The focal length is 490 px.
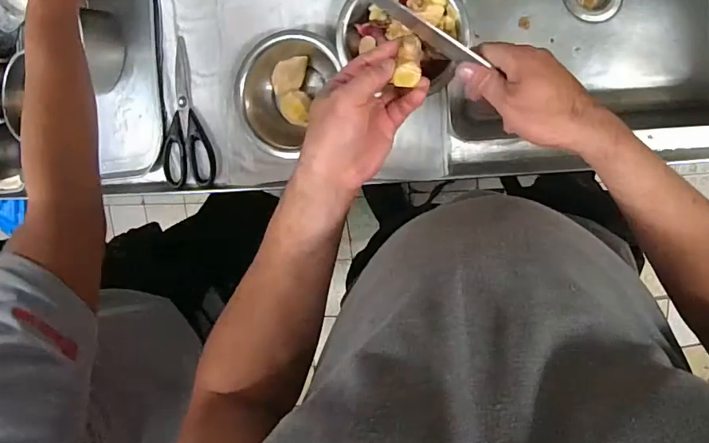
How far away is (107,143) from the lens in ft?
2.49

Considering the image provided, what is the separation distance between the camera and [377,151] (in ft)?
1.55

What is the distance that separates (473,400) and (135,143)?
0.68m

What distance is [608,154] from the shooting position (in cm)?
36.3

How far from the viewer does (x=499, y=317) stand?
28.4cm

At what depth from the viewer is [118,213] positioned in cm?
208.8

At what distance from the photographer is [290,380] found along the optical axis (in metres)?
0.43

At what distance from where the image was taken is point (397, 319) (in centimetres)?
32.2

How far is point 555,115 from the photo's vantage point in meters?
0.37

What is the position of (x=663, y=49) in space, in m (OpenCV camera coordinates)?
(0.575, -0.318, 0.746)

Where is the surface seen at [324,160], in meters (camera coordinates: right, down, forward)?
(-0.027, -0.053, 0.431)

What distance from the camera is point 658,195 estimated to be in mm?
352

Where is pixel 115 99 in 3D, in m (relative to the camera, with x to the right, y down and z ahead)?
(-0.406, -0.182, 0.730)
